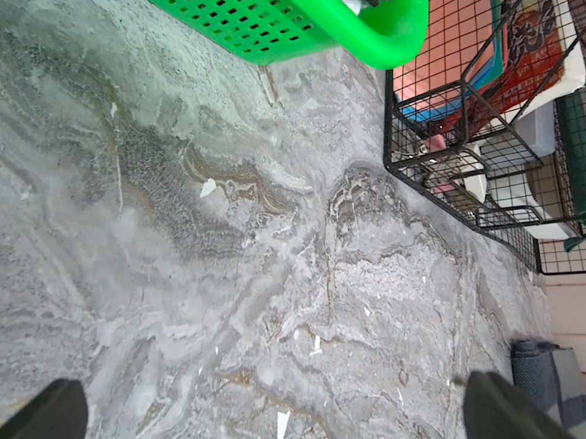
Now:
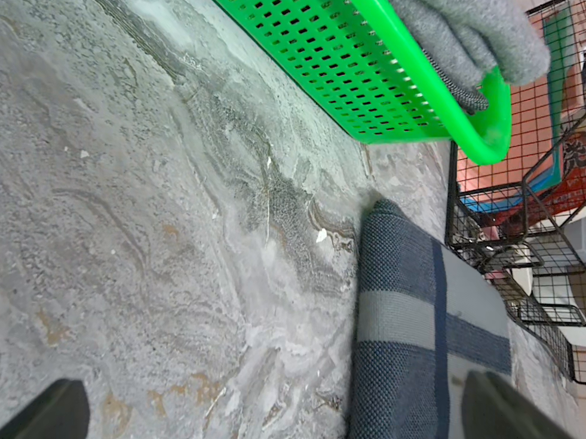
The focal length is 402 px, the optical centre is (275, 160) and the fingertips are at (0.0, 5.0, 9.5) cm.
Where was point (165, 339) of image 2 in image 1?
out of view
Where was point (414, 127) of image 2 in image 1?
[300, 34]
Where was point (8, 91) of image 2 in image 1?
out of view
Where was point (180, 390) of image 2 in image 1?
out of view
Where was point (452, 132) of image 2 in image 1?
[332, 32]
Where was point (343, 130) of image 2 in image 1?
[228, 52]
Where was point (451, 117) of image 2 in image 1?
[328, 14]
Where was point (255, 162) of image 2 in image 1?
[90, 113]
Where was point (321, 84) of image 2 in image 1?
out of view
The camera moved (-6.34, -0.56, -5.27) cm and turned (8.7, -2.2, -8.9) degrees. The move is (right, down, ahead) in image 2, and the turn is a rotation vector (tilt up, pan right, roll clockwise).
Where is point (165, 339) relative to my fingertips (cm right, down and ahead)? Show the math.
In image 1: out of view, so can't triangulate
Estimated depth ≈ 18.2 cm
Right of the camera ≈ -5.0 cm
Down from the camera ≈ 7.6 cm
Offset = (right, down, depth) - fingertips = (-5.0, 7.6, 18.2) - (0.0, 5.0, 9.5) = (-5.0, 2.6, 8.7) cm
Would the fingertips close on that exact spot? no
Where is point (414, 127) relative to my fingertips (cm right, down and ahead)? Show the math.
In image 1: (300, 34)
Lens distortion: small
Without the rotation = (300, 34) rotated by (-8.7, 2.2, 8.9) degrees = (328, 104)
Shift in x = 328 - 414 = -86 px
Pixels from centre = 328 - 275 = 53 px
Depth = (focal length × move right - pixels from centre × move ahead) / shift = (402 × (-6.34) - 53 × (-5.27)) / (-86) = (-2548.68 - (-279.31)) / (-86) = -2269.37 / (-86) = 26.4 cm
Right of the camera ≈ 9.1 cm
Down from the camera ≈ -2.0 cm
Offset = (right, down, depth) - fingertips = (9.1, -2.0, 26.4) - (0.0, 5.0, 9.5) = (9.1, -7.0, 16.9) cm
Would the fingertips close on that exact spot? no
